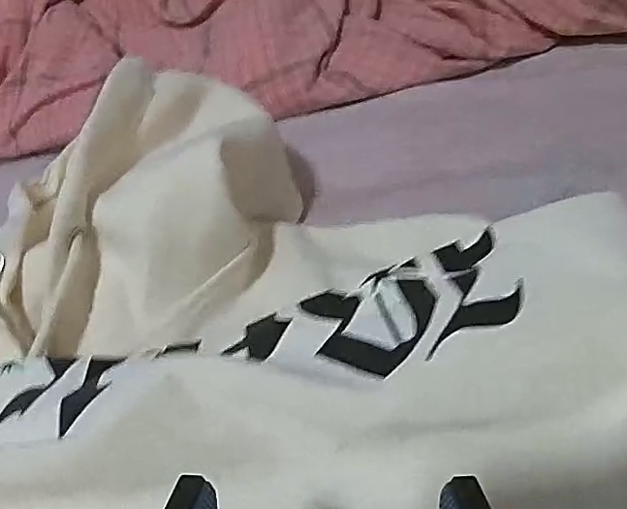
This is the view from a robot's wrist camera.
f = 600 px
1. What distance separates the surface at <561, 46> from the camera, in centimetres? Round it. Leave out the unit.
47
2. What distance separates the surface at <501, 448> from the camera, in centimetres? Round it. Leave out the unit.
15
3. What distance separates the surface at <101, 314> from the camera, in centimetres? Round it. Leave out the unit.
27
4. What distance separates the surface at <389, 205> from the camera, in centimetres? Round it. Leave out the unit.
34
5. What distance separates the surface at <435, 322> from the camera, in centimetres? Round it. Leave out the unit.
20
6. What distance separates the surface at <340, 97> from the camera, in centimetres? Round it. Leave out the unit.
45
